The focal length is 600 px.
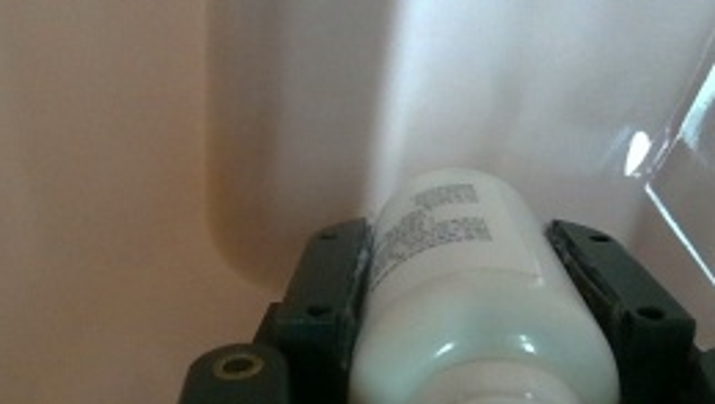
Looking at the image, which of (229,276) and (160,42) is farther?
(229,276)

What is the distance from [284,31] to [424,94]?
30mm

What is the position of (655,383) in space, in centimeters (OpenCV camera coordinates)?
(3.8, 2.3, 7.2)

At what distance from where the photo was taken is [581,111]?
4.68 inches

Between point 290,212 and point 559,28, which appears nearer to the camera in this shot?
point 559,28

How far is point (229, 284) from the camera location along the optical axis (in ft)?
0.481

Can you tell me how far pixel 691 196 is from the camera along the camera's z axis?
0.123 meters

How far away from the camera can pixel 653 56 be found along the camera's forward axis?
4.43 inches

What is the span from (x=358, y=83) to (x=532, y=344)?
0.233 feet

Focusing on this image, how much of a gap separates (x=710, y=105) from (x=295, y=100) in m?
0.083

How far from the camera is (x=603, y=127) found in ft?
0.392

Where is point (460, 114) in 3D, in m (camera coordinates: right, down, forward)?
(0.021, -0.018, 0.122)

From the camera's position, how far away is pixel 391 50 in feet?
0.391

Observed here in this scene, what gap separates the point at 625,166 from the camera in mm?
122

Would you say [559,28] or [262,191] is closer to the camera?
[559,28]

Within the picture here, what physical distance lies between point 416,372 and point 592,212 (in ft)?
0.250

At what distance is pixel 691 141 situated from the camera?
11.8 centimetres
